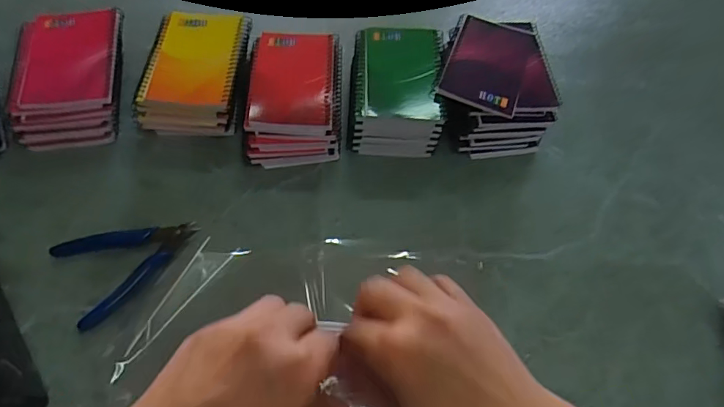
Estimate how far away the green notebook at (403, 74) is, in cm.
51.6
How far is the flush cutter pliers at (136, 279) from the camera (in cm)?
44.7
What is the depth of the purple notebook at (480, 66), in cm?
52.7
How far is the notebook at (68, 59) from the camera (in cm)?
51.9
